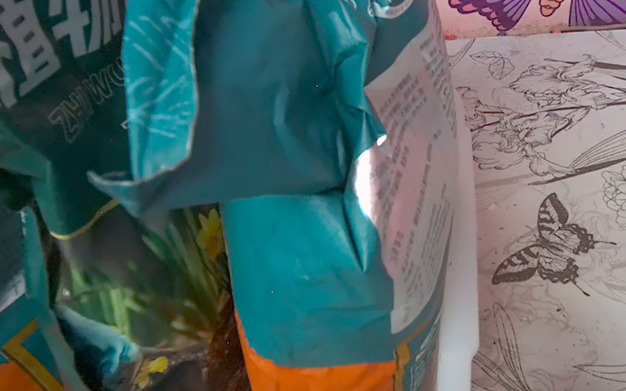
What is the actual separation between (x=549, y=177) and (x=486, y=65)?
187mm

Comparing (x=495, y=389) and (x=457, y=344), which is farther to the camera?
(x=495, y=389)

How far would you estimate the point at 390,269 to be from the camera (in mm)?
156

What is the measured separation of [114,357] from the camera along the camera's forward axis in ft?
0.752

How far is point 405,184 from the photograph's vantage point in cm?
16.3

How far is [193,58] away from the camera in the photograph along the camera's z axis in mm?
119

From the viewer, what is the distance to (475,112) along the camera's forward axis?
18.39 inches

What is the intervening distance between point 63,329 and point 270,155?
0.126 m

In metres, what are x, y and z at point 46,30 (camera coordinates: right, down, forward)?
(-0.081, -0.050, 0.173)

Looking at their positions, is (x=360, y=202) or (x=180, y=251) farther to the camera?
(x=180, y=251)

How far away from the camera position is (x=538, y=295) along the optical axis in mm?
318

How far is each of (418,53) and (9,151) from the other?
0.425 ft

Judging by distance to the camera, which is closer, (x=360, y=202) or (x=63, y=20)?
(x=360, y=202)

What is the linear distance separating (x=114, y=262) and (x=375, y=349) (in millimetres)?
97

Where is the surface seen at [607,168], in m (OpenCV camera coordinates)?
(0.245, -0.018, 0.358)

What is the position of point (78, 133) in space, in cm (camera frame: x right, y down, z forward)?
(-7.4, -2.1, 18.5)

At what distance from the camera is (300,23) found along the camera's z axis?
5.50 inches

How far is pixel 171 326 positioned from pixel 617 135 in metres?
0.366

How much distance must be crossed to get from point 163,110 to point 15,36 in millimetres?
81

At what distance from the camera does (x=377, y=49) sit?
5.91 inches

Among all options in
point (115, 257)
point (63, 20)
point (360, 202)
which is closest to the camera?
point (360, 202)

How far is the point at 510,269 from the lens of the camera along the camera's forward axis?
0.340 m

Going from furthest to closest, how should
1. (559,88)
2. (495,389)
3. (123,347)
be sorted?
(559,88) → (495,389) → (123,347)
